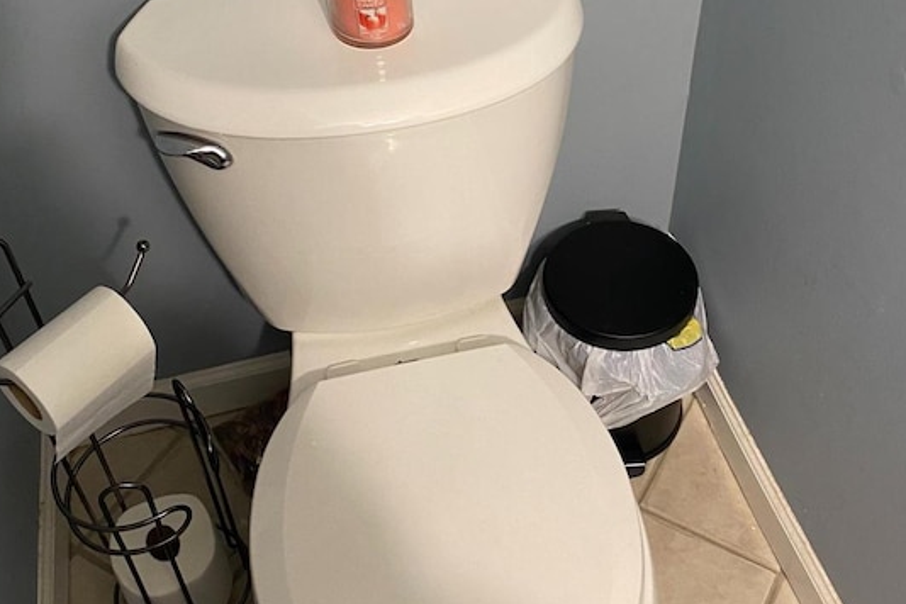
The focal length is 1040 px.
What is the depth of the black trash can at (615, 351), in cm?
140.0
